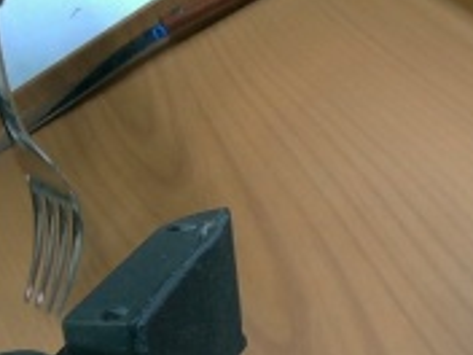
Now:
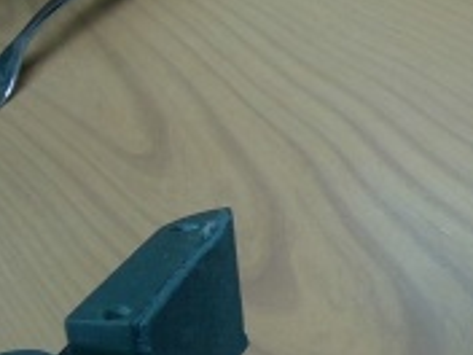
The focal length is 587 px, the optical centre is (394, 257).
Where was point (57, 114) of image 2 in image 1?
hidden
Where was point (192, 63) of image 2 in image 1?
[340, 236]
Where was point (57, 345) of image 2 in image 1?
out of view
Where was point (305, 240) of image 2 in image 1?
out of view
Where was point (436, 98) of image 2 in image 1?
out of view
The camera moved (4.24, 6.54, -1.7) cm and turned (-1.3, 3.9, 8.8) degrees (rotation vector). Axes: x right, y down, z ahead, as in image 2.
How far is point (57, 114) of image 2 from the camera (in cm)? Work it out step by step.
Same point in image 1: hidden, so can't triangulate
Estimated depth: about 22.6 cm
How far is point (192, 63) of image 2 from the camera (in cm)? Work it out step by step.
Same point in image 1: (340, 236)
Lens distortion: small
Without the rotation = (340, 236) rotated by (1.3, -3.9, -8.8) degrees = (296, 234)
Shift in y = 234 - 63 = 171 px
Pixels from centre = 234 - 257 = -23 px
Depth = (focal length * move down - pixels from centre * move ahead) / shift = (587 * 6.54 - (-23) * (-1.7)) / 171 = (3838.98 - 39.1) / 171 = 3799.88 / 171 = 22.2 cm
